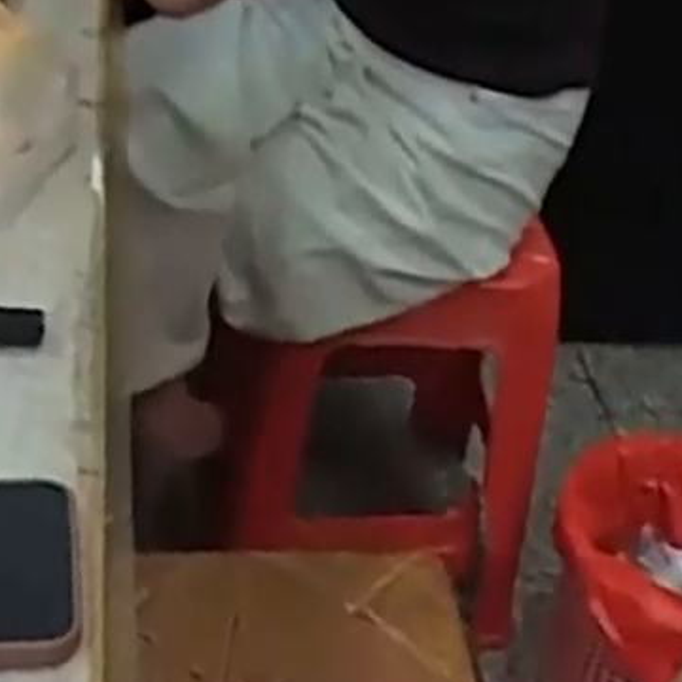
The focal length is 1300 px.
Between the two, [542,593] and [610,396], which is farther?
[610,396]

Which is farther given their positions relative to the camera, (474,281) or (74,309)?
(474,281)

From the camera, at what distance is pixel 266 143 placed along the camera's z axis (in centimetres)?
108.3

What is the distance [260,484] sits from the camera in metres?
1.334

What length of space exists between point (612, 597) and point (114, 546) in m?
0.770

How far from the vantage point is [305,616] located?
3.106 feet

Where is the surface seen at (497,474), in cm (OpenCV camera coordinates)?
(16.4, 14.0, 136.0)

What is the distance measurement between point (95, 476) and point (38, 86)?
0.716 ft

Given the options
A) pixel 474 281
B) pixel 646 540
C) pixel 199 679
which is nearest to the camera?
pixel 199 679

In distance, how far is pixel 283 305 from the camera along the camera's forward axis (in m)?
1.144

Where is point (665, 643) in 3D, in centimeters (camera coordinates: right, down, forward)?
(28.8, 26.7, 114.1)

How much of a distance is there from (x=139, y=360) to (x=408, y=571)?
0.314m

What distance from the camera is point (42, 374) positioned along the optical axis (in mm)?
522

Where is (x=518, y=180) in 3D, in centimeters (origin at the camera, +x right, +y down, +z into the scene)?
(15.0, -13.5, 113.2)

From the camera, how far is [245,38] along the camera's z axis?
1082 millimetres

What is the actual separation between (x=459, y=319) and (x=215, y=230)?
0.247 m

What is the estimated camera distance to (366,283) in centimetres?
110.9

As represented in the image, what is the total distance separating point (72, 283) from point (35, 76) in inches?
4.04

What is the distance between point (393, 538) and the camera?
4.480 ft

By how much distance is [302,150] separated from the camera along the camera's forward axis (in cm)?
109.9

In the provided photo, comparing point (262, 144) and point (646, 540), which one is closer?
point (262, 144)

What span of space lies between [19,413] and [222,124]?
588 mm

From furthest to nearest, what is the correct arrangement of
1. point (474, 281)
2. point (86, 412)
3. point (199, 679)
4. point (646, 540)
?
point (646, 540) → point (474, 281) → point (199, 679) → point (86, 412)
